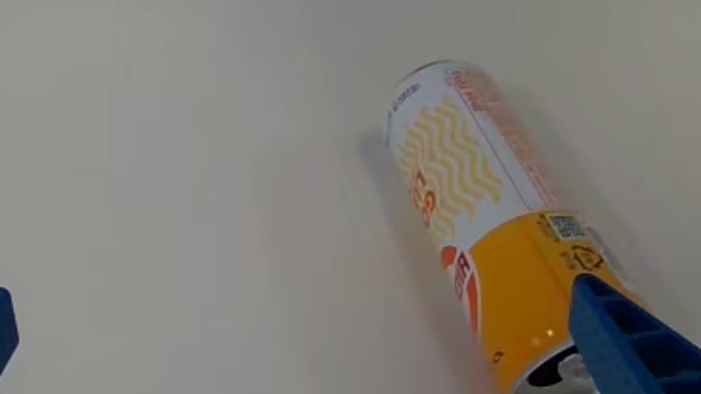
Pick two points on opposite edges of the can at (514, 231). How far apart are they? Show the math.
True size ≈ 4.9 cm
Edge pixels: (442, 268), (567, 205)
Size in pixels = √((567 - 442)² + (268 - 205)²) = 140 px
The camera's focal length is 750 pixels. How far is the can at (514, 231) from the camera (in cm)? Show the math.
Depth = focal length · true size / size in pixels = 750 · 4.9 / 140 = 26.3 cm
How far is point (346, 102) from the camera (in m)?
0.375
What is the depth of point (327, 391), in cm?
25.9
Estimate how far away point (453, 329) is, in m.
0.274
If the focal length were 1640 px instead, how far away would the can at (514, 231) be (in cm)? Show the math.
Depth = focal length · true size / size in pixels = 1640 · 4.9 / 140 = 57.4 cm
